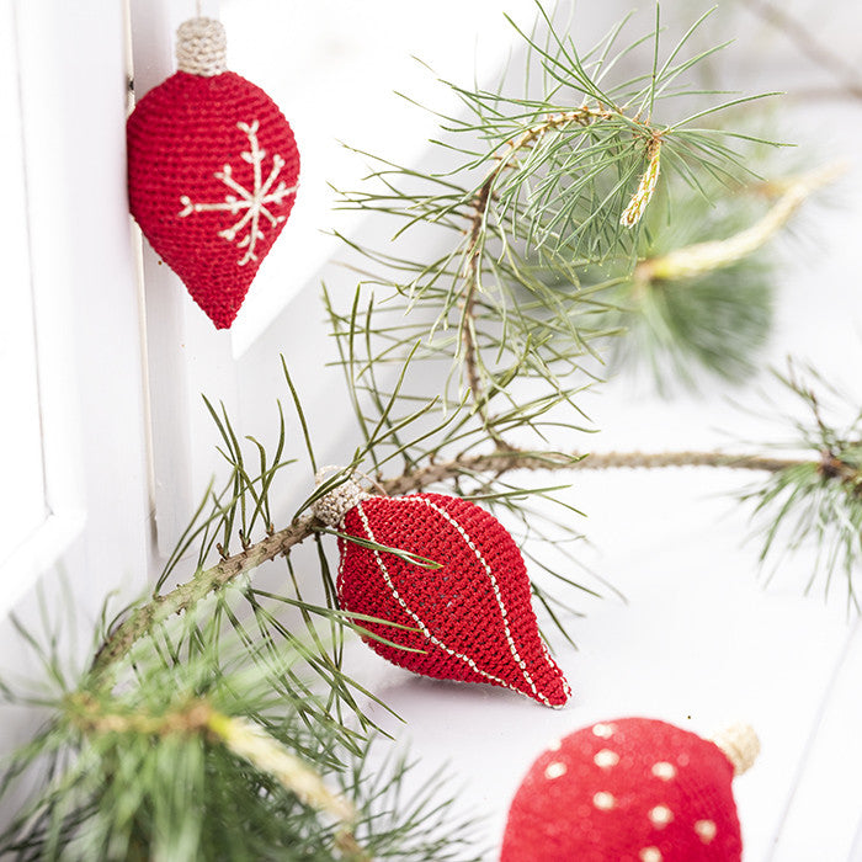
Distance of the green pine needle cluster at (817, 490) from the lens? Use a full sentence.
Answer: The green pine needle cluster at (817, 490) is at a depth of 82.5 cm.
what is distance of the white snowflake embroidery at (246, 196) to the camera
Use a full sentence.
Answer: The white snowflake embroidery at (246, 196) appears at a camera distance of 60.8 cm.
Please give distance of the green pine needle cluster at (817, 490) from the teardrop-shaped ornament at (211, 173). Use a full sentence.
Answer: The distance separating the green pine needle cluster at (817, 490) and the teardrop-shaped ornament at (211, 173) is roughly 35.4 cm.
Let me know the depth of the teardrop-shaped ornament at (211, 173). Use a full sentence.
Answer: From the lens, the teardrop-shaped ornament at (211, 173) is about 59.8 cm away.
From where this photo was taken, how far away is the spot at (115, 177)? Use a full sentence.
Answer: The spot at (115, 177) has a depth from the camera of 61.0 cm.
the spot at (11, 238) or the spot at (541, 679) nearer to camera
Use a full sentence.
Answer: Of the spot at (541, 679) and the spot at (11, 238), the one nearer the lens is the spot at (11, 238).
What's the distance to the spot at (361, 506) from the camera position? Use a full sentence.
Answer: From the lens, the spot at (361, 506) is about 66.0 cm away.
